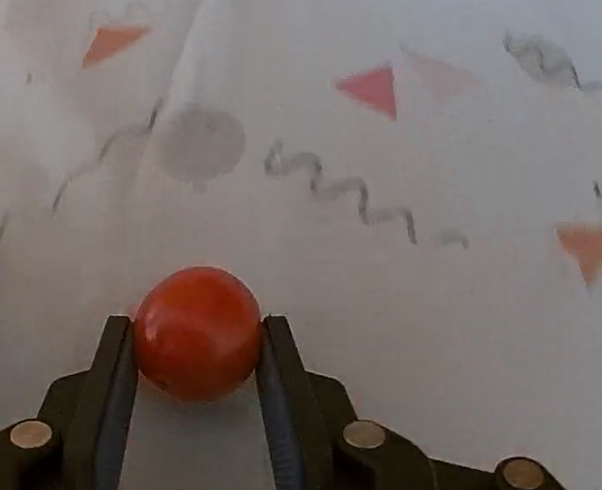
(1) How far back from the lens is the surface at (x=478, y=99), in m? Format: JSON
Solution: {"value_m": 0.19}
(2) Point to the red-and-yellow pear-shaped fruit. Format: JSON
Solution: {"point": null}
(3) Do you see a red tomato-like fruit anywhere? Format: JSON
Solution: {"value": true}
